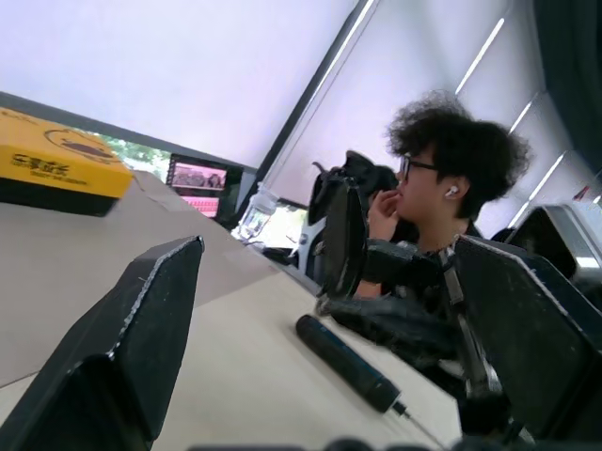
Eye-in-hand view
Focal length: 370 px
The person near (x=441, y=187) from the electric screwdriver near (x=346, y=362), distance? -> 46.1 centimeters
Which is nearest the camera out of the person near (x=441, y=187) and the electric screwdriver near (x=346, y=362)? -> the electric screwdriver
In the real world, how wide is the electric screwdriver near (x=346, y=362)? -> 3.8 centimeters
